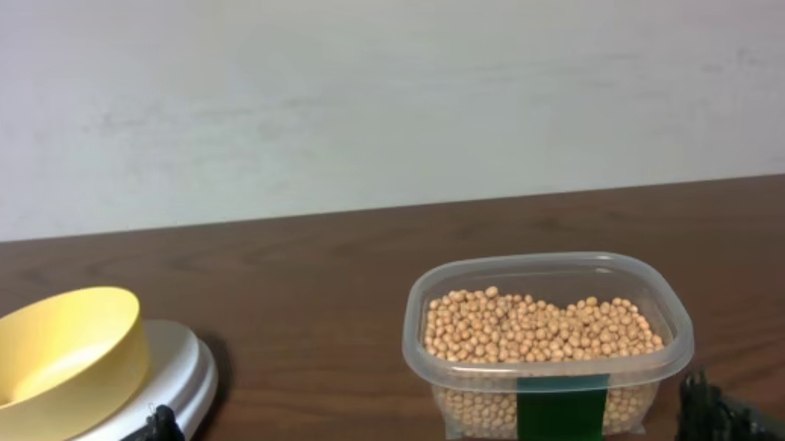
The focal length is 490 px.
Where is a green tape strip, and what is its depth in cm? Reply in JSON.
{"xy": [559, 415], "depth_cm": 27.2}
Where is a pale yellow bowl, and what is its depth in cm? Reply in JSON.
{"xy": [81, 372], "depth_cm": 27.0}
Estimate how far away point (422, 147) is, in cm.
58.4
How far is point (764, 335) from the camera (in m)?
0.347
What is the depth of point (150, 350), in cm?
34.9
